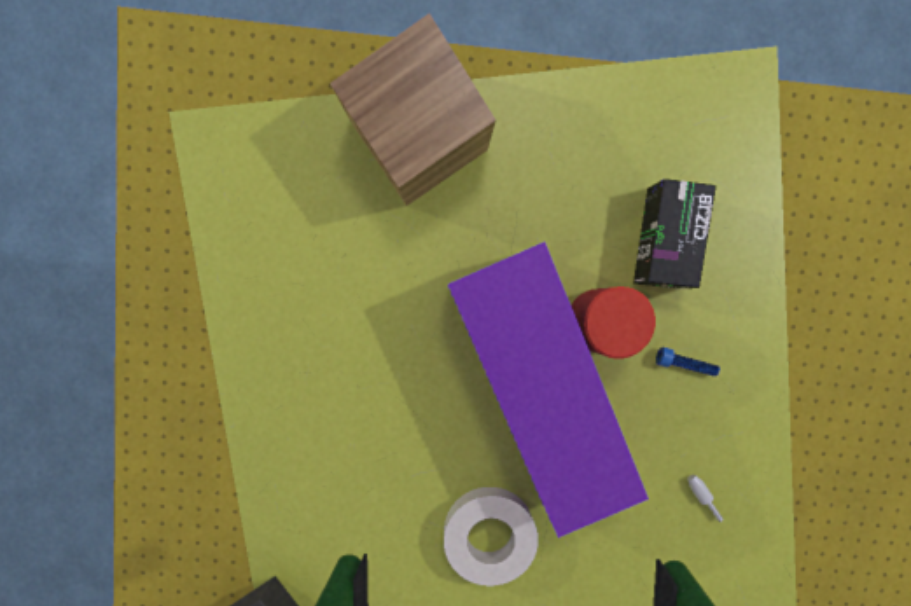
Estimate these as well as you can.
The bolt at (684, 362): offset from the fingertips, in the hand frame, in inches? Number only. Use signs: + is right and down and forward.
(+5.0, -1.1, +9.2)
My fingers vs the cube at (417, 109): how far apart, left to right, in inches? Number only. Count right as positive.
-1.6
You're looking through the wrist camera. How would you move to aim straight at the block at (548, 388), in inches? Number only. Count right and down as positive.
(+1.2, -0.8)
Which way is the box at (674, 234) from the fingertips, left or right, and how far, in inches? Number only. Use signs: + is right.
+4.3
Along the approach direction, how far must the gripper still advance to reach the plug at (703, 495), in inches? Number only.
9.1
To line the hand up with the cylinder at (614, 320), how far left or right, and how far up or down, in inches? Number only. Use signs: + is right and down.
(+2.7, -2.3)
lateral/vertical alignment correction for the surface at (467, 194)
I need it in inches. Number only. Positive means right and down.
(-0.6, -5.3)
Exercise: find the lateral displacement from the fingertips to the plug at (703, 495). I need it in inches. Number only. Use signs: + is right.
+5.7
